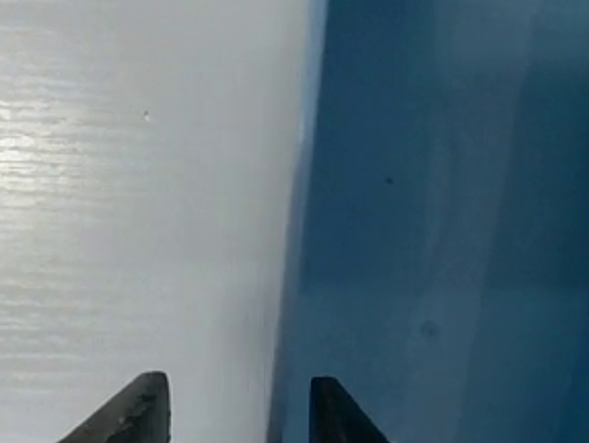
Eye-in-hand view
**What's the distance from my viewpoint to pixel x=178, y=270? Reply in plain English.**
Close to 177 mm.

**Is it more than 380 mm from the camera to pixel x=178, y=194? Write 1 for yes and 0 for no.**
0

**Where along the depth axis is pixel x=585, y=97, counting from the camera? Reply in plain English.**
That's 172 mm.

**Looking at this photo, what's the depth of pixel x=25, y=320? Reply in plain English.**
Roughly 178 mm from the viewpoint.

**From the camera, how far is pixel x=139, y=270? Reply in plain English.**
Somewhere near 177 mm.

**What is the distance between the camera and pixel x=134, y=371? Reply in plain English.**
It's about 182 mm away.

